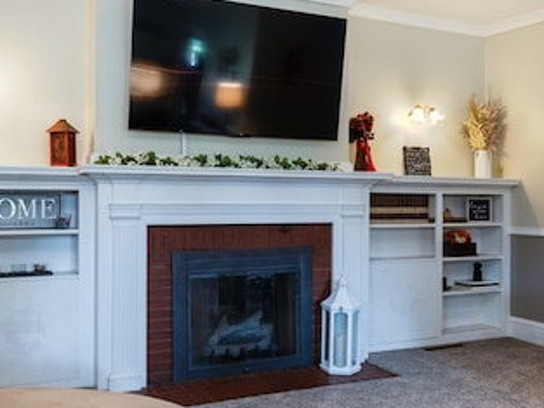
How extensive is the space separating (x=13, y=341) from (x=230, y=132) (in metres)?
1.81

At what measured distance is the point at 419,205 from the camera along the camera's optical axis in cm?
498

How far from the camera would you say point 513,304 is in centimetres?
515

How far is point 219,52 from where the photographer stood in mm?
4046

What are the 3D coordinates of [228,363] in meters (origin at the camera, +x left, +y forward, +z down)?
(0.28, 4.04, 1.03)

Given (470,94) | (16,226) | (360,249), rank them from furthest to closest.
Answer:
(470,94) → (360,249) → (16,226)

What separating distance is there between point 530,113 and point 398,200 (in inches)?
50.6

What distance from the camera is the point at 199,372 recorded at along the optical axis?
3.94m

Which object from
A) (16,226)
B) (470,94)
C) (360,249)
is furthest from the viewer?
(470,94)

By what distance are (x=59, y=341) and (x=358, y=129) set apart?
252 cm

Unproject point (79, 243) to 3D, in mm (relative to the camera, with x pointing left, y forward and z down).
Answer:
(1154, 3779, 239)

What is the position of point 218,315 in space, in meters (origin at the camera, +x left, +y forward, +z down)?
(0.35, 4.09, 0.72)

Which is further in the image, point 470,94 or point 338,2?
point 470,94

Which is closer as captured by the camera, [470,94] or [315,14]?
[315,14]

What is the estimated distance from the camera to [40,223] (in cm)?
379

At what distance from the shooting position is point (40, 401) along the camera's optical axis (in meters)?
2.22

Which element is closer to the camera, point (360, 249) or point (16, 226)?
point (16, 226)

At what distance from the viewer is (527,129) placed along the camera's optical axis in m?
5.01

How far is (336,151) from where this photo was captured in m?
4.59

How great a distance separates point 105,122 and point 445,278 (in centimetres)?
301

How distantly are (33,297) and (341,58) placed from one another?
2572 millimetres

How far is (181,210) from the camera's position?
153 inches

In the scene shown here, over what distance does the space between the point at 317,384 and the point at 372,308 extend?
1.01 meters
